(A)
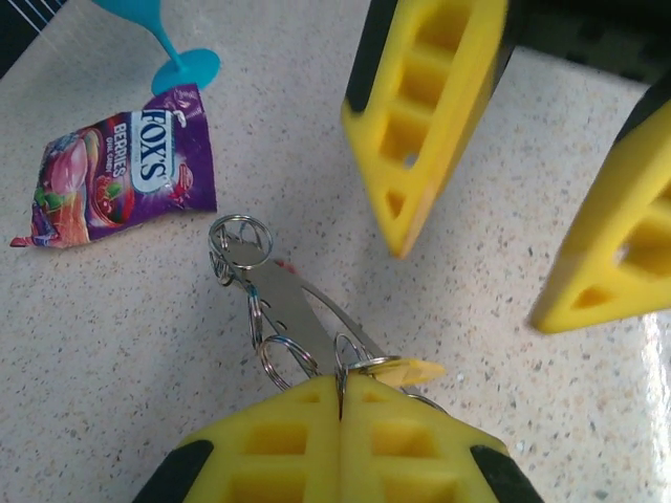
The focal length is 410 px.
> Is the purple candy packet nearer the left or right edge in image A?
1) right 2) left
2)
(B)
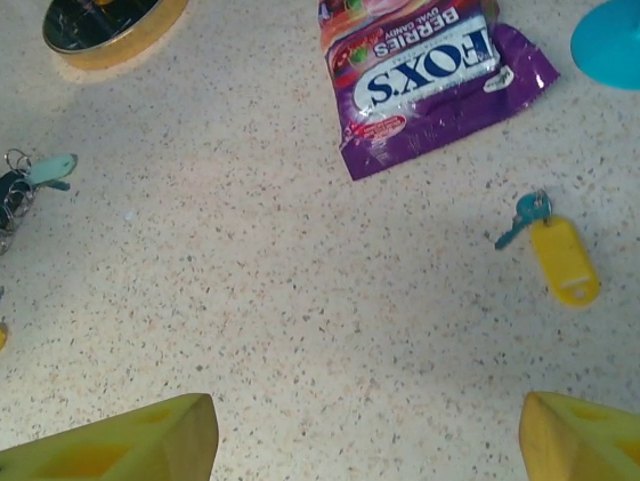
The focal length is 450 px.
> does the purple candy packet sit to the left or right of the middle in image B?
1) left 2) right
2)
